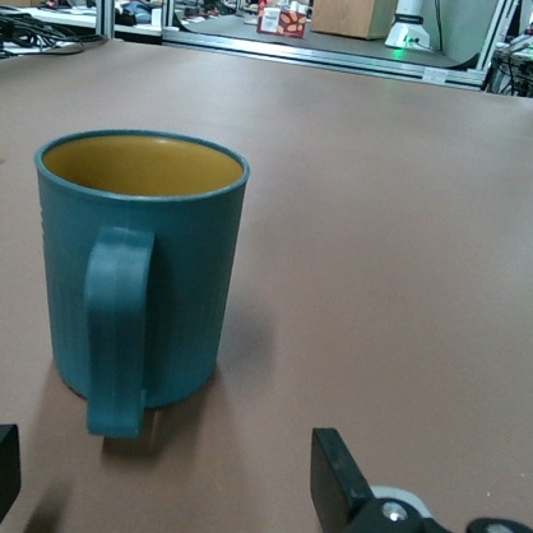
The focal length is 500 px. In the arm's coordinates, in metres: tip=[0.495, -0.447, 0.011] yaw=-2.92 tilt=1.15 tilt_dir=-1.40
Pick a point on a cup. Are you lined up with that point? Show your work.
Cup: at (142, 205)
Spot straight below the gripper: (164, 478)
Error right in the picture ≈ -0.013 m
Error up in the picture ≈ 0.032 m
Picture right, in the arm's axes = (cos(yaw), sin(yaw)) = (cos(-2.92), sin(-2.92)) = (-0.976, -0.220)
Picture up, in the arm's axes = (-sin(yaw), cos(yaw)) = (0.220, -0.976)
Move = error right × picture right + error up × picture up = -0.013 × (-0.976, -0.220) + 0.032 × (0.220, -0.976) = (0.020, -0.028) m
New position = tip + move = (0.495, -0.447) + (0.020, -0.028) = (0.515, -0.475) m
Distance to move = √(0.020² + (-0.028)²) = 0.034 m
Lined up (within 0.02 m)? 0.034 ≥ 0.02, so no
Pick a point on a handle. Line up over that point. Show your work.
Handle: at (116, 276)
Spot straight below the gripper: (164, 478)
Error right in the picture ≈ -0.018 m
Error up in the picture ≈ 0.009 m
Picture right, in the arm's axes = (cos(yaw), sin(yaw)) = (cos(-2.92), sin(-2.92)) = (-0.976, -0.220)
Picture up, in the arm's axes = (-sin(yaw), cos(yaw)) = (0.220, -0.976)
Move = error right × picture right + error up × picture up = -0.018 × (-0.976, -0.220) + 0.009 × (0.220, -0.976) = (0.020, -0.005) m
New position = tip + move = (0.495, -0.447) + (0.020, -0.005) = (0.515, -0.452) m
Distance to move = √(0.020² + (-0.005)²) = 0.021 m
Lined up to begin with (within 0.02 m)? 0.021 ≥ 0.02, so no
